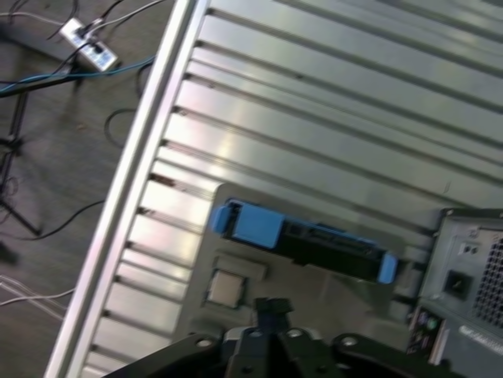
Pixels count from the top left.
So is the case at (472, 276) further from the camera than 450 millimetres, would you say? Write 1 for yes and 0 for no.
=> 0
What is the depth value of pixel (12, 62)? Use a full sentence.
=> Pixel (12, 62) appears at a camera distance of 1167 millimetres.
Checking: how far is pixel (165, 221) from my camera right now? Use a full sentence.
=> From the lens, pixel (165, 221) is about 350 millimetres away.
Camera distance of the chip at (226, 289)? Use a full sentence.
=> The distance from the camera to the chip at (226, 289) comes out to 327 millimetres.
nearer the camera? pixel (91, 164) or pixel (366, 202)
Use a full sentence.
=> Depth-wise, of pixel (91, 164) and pixel (366, 202), the nearer is pixel (366, 202).
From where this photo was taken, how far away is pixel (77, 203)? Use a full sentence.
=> The estimated depth of pixel (77, 203) from the camera is 1175 millimetres.
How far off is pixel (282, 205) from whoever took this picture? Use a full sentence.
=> The distance from the camera to pixel (282, 205) is 345 millimetres.
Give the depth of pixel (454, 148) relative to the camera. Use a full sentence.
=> The distance from the camera to pixel (454, 148) comes out to 353 millimetres.
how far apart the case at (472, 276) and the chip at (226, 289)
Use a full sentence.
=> Measured in 3D, the distance from the case at (472, 276) to the chip at (226, 289) is 239 millimetres.
